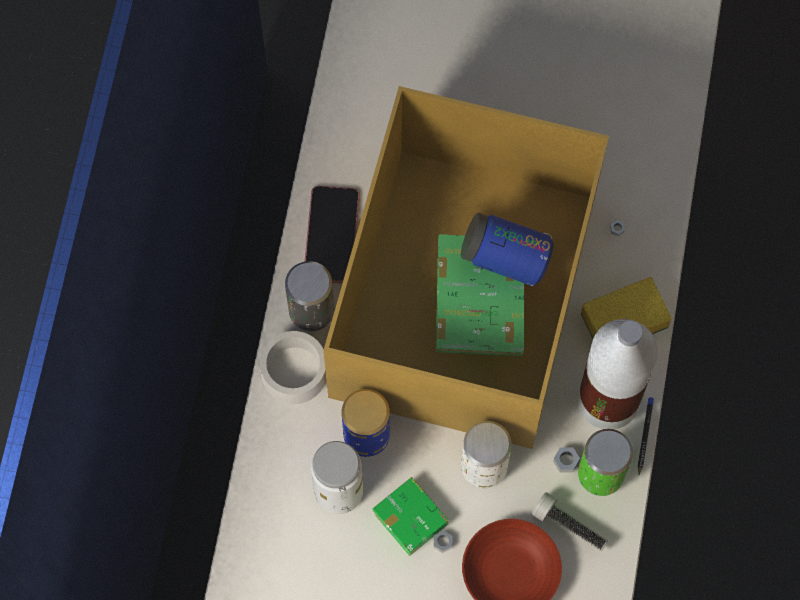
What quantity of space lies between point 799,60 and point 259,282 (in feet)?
3.649

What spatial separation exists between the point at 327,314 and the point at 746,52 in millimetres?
1385

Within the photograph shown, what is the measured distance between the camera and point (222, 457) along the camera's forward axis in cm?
388.5

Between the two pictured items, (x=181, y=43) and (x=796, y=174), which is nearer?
(x=181, y=43)

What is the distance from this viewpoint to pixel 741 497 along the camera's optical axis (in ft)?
12.672

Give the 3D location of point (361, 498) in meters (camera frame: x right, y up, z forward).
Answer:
(-0.054, -0.278, 3.054)

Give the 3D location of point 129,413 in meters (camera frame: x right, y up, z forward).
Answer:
(-0.406, -0.171, 3.273)

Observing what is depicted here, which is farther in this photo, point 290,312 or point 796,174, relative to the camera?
point 796,174

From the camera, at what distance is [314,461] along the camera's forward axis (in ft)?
9.588

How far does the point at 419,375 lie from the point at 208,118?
82.4cm

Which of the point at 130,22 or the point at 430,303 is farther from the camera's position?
the point at 430,303

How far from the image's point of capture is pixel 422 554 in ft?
9.964

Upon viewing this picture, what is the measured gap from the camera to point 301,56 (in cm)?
414.4

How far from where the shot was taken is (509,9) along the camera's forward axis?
3.315 meters

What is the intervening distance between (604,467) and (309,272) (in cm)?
49.2

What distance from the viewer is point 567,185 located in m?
3.191

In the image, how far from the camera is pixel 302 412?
310.4 cm
